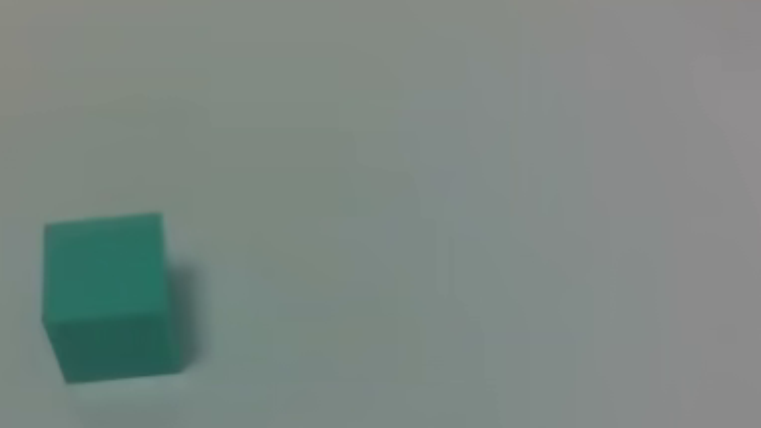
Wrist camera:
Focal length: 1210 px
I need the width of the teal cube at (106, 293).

4.0 cm

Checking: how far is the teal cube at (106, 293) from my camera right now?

39.0 cm

